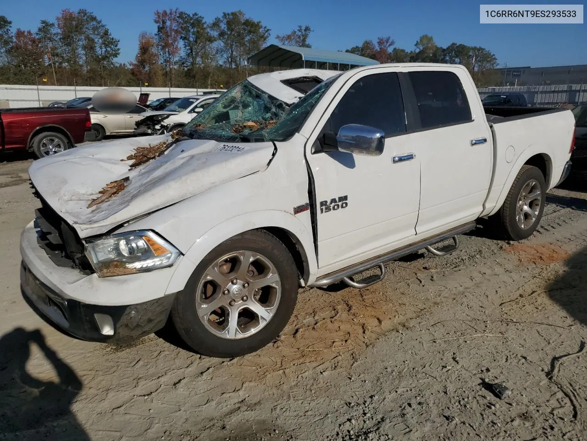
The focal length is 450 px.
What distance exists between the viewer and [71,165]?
3.70 m

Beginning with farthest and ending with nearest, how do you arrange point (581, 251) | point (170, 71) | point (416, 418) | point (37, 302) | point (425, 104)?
point (170, 71) → point (581, 251) → point (425, 104) → point (37, 302) → point (416, 418)

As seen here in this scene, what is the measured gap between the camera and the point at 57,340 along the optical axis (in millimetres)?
3374

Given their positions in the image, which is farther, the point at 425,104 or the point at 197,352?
the point at 425,104

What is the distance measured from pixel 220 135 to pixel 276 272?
1.34 metres

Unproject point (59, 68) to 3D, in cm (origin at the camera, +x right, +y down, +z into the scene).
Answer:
(-2207, -1434, 4279)

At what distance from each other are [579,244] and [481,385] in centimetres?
338

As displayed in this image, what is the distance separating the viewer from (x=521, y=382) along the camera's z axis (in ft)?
9.26

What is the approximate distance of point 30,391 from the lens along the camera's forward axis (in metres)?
2.78

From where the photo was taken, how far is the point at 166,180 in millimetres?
2906

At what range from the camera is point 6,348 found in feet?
10.6

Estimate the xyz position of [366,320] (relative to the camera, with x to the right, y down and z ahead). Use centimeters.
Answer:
(59, 81, 366)

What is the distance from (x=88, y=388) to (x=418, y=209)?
9.20 ft

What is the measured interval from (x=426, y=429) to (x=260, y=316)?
1.25 meters

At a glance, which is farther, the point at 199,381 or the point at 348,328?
the point at 348,328

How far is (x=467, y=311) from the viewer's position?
3.78 metres

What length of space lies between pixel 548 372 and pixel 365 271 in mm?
2042

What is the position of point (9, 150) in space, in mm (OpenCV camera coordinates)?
(-6708, -1659, 10712)

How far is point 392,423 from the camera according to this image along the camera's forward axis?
2.51 metres

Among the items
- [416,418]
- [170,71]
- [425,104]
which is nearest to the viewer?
[416,418]

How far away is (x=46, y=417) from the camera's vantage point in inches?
101

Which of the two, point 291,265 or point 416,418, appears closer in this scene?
point 416,418

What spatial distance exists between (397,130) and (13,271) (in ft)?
13.1
